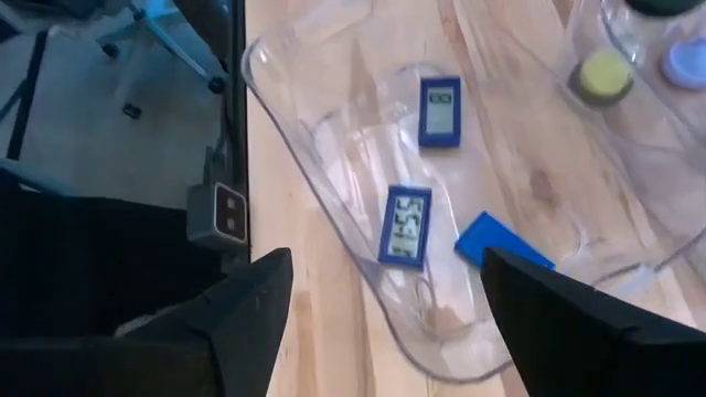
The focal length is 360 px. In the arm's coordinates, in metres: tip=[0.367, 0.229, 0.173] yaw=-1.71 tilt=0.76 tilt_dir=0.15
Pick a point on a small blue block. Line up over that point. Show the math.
Small blue block: pixel (487, 233)
Where the gripper would land: (436, 305)
Gap right in the image ≈ 0.042 m
Gap up in the image ≈ 0.048 m
Image right, in the arm's axes = (cos(yaw), sin(yaw)) = (cos(-1.71), sin(-1.71)) = (-0.139, -0.990)
Image up, in the arm's axes = (-sin(yaw), cos(yaw)) = (0.990, -0.139)
Move = gap right × image right + gap up × image up = 0.042 × (-0.139, -0.990) + 0.048 × (0.990, -0.139) = (0.042, -0.048) m
Goal = tip + move = (0.367, 0.229) + (0.042, -0.048) = (0.409, 0.181) m
Length of the move = √(0.042² + (-0.048)²) = 0.064 m
Lined up already (within 0.02 m)? 0.064 ≥ 0.02, so no
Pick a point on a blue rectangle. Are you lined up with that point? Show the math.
Blue rectangle: pixel (445, 139)
Where the gripper would land: (436, 305)
Gap right in the image ≈ 0.018 m
Gap up in the image ≈ 0.131 m
Image right, in the arm's axes = (cos(yaw), sin(yaw)) = (cos(-1.71), sin(-1.71)) = (-0.139, -0.990)
Image up, in the arm's axes = (-sin(yaw), cos(yaw)) = (0.990, -0.139)
Move = gap right × image right + gap up × image up = 0.018 × (-0.139, -0.990) + 0.131 × (0.990, -0.139) = (0.127, -0.036) m
Goal = tip + move = (0.367, 0.229) + (0.127, -0.036) = (0.494, 0.193) m
Length of the move = √(0.127² + (-0.036)²) = 0.132 m
Lined up (within 0.02 m)? 0.132 ≥ 0.02, so no
